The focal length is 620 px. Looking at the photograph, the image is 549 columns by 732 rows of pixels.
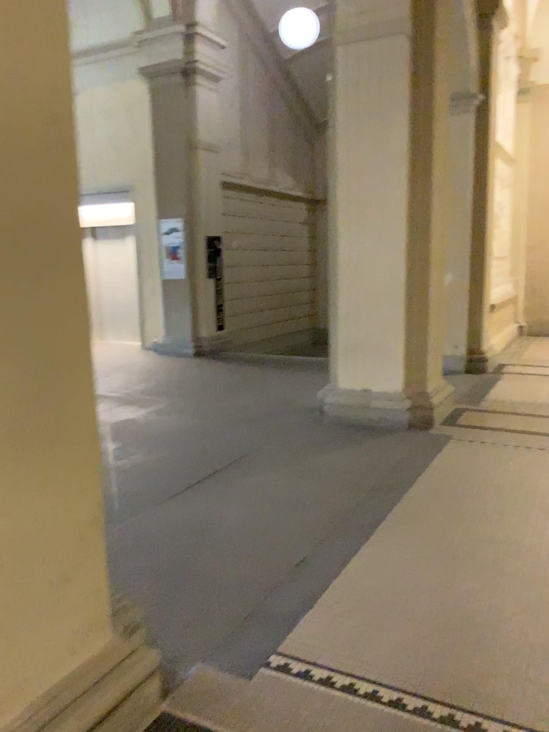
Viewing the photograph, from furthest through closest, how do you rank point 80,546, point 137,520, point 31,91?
1. point 137,520
2. point 80,546
3. point 31,91

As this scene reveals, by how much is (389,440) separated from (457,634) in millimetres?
2571

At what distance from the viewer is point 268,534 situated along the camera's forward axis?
125 inches

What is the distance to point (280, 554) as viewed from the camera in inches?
116

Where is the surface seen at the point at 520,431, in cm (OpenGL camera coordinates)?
(193, -53, -484)

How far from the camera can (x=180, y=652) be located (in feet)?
7.34

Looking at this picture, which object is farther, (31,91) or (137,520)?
(137,520)

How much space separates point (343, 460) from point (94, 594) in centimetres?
274

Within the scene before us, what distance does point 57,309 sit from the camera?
1.60 m

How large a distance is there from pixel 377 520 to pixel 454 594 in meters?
0.79

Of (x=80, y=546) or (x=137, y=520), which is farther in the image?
(x=137, y=520)

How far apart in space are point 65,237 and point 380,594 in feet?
6.14

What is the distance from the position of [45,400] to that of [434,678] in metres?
1.54

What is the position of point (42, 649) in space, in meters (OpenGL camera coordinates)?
(-0.62, -0.76, -1.63)

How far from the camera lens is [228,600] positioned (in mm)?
2564

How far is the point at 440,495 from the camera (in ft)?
11.8

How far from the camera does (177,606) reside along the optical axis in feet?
8.35

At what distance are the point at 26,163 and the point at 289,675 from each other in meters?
1.76

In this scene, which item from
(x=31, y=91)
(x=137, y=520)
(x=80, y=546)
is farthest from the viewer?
(x=137, y=520)

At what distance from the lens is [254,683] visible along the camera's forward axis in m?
2.03

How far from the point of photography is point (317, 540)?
10.1 feet

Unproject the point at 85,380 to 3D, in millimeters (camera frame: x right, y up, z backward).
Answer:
(-525, -46, -1701)
